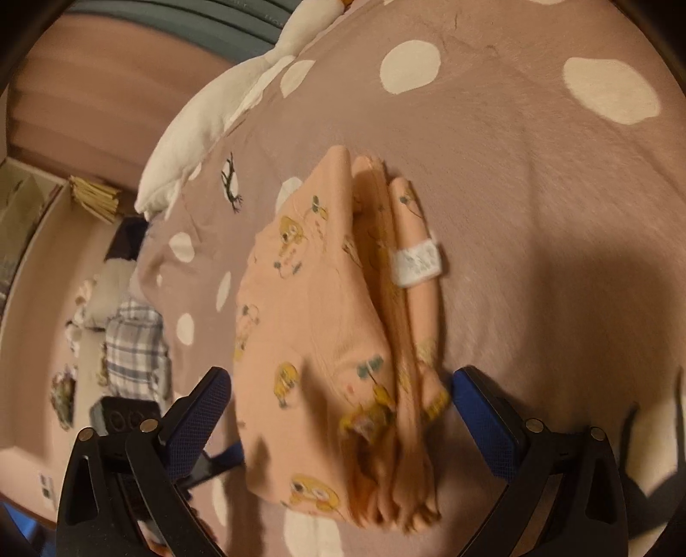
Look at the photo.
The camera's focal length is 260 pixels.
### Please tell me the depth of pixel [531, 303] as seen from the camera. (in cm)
8.2cm

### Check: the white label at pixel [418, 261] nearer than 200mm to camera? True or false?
true

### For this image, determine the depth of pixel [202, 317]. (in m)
0.455m

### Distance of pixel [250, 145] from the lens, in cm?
32.3cm

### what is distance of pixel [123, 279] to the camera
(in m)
0.975m

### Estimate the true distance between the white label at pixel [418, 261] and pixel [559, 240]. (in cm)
6.8cm

